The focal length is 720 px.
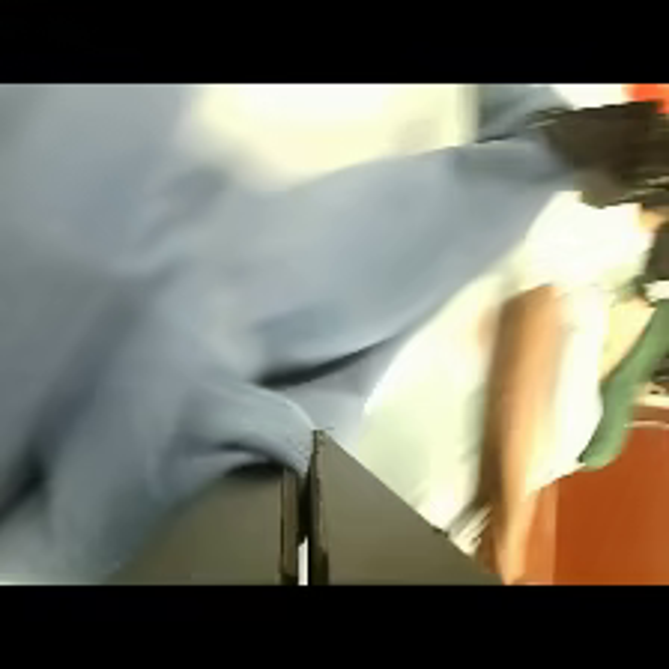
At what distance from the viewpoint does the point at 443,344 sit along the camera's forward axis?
0.594 metres

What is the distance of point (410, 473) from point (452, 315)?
136mm

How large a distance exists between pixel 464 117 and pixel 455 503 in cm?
35.2

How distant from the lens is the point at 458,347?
0.625 m

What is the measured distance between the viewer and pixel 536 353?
0.713 meters

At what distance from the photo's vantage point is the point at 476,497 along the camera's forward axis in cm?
72.8

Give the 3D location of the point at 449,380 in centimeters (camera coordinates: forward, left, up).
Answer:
(61.9, -11.9, -3.0)

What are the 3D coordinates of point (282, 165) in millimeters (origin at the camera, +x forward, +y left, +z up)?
(350, 14, 88)

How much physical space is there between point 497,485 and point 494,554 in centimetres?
7.6

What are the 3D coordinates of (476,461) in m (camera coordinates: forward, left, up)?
(0.713, -0.164, -0.115)

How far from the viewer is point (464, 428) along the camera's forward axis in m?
0.671

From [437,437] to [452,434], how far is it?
1.38 inches

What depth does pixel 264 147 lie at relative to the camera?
0.338 meters

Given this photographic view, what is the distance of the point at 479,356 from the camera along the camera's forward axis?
26.54 inches

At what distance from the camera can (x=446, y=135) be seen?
516mm

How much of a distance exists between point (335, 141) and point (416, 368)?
21.9 centimetres

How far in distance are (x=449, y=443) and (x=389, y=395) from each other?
0.482ft

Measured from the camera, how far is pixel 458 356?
24.72 inches
